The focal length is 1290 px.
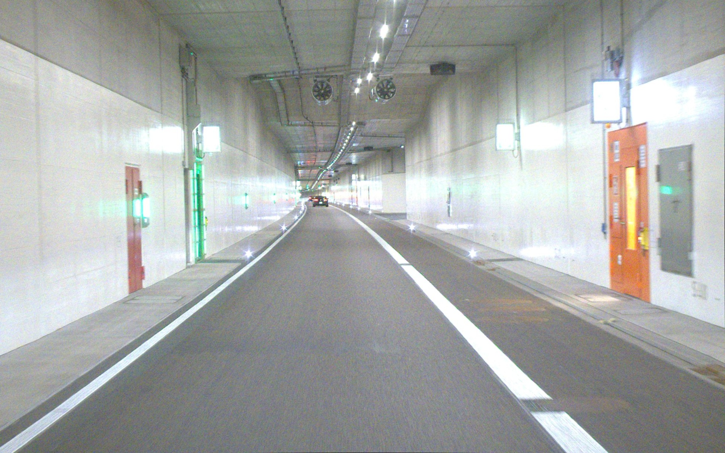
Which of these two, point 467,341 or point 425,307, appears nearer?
point 467,341

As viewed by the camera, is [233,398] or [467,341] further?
[467,341]

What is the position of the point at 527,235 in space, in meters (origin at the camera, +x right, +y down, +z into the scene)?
(4.01, 0.32, 31.02)

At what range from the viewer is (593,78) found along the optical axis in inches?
885

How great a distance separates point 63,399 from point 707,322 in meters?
8.33

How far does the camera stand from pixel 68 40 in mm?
14985

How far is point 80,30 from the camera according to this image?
51.8 feet

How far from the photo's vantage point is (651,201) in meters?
18.2

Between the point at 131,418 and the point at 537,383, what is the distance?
11.5 ft

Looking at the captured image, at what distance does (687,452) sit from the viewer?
25.8ft

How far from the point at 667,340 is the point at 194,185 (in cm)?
1635

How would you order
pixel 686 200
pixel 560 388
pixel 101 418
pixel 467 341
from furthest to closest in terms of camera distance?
pixel 686 200
pixel 467 341
pixel 560 388
pixel 101 418

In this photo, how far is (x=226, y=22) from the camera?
2523cm

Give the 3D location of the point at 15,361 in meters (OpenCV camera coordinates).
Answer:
(-3.13, 1.26, 11.76)

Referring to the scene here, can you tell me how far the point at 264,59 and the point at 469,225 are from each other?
1528 cm

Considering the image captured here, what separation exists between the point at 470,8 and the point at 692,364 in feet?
43.3

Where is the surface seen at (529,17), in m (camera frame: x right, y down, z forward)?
(3.34, -4.01, 25.47)

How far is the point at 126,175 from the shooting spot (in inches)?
738

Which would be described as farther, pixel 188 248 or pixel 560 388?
pixel 188 248

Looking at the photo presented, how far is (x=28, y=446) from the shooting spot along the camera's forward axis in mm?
7946

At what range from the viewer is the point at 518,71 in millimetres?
31786

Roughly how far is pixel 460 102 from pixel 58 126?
34.8 meters

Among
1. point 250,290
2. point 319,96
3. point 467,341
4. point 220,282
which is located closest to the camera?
point 467,341
